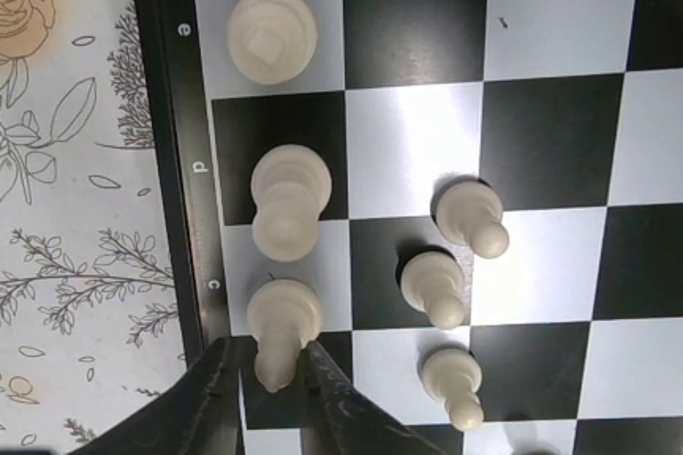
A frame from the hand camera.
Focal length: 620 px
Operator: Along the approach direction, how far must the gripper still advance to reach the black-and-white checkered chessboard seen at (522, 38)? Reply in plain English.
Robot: Moving straight along its axis, the tool tip reaches the level of the black-and-white checkered chessboard seen at (522, 38) after 1.9 inches.
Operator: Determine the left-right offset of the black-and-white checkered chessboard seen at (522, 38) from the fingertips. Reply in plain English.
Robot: Measured sideways from the fingers, the position of the black-and-white checkered chessboard seen at (522, 38) is 2.3 inches to the right.
